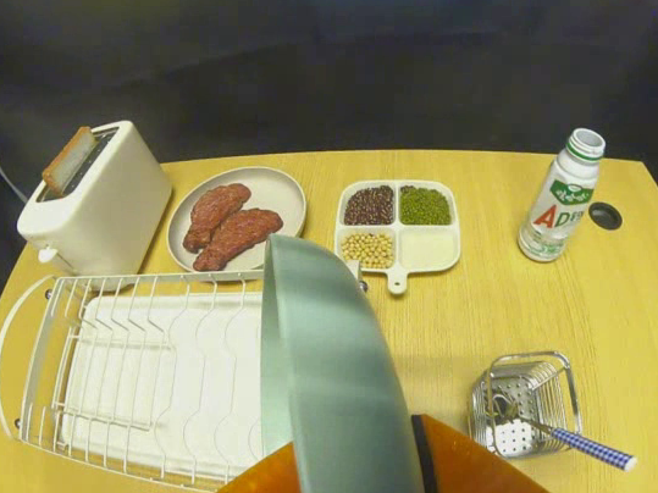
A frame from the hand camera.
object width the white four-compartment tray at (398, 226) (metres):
0.156
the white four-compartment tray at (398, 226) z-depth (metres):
0.500
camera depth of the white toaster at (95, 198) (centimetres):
36.8
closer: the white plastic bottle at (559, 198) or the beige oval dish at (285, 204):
white plastic bottle
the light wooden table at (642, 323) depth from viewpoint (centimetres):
42.8
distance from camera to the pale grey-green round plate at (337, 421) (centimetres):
8.0
